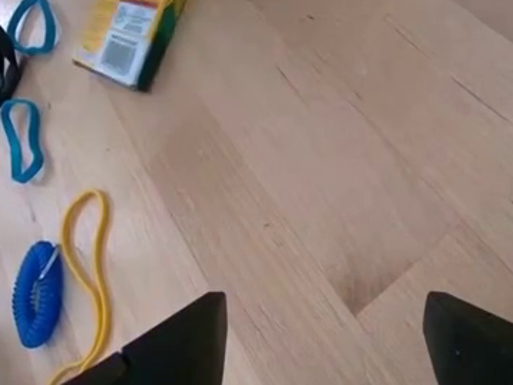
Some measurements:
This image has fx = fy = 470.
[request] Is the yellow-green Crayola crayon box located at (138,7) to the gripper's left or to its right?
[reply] left
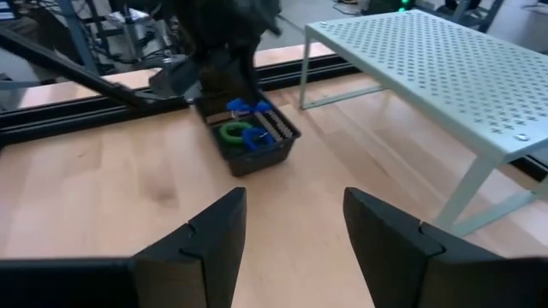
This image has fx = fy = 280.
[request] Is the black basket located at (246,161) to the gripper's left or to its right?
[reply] left
